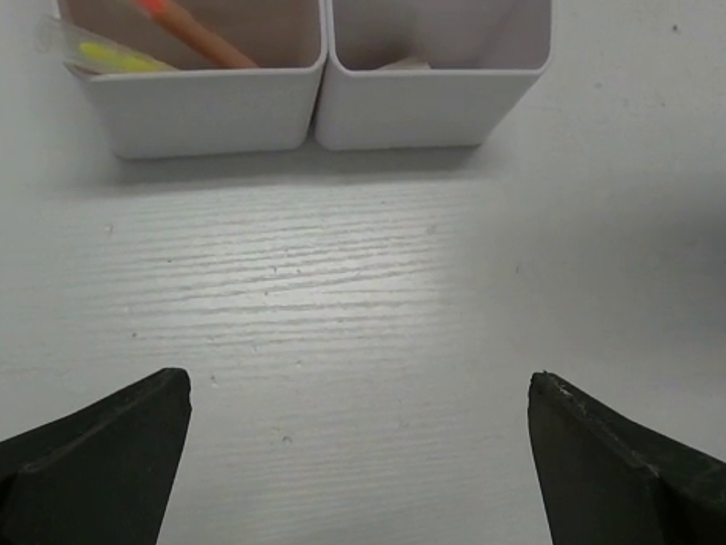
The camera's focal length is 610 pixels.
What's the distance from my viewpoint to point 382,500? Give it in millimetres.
270 millimeters.
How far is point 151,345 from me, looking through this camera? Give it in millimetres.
It's 270 millimeters away.
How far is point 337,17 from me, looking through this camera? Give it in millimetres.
It's about 280 millimeters away.
